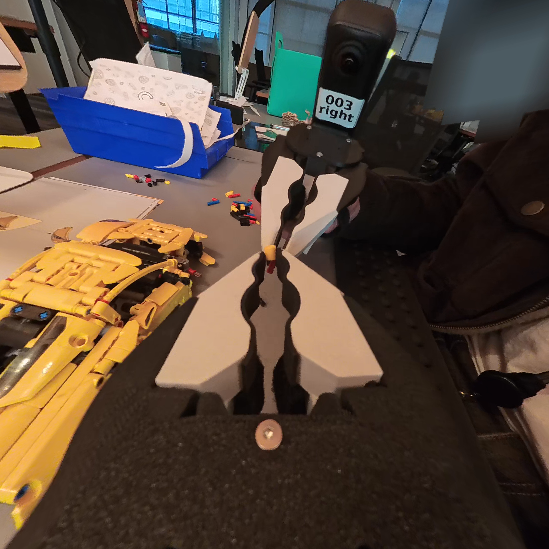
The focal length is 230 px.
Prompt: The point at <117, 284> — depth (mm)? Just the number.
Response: 163

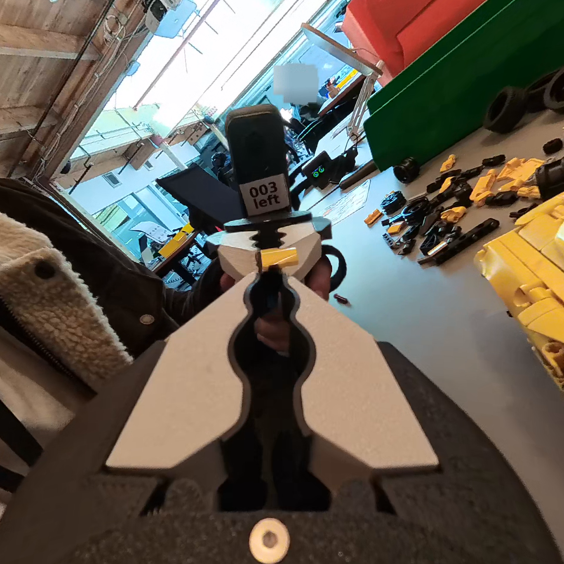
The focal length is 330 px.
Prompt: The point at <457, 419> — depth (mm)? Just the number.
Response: 70

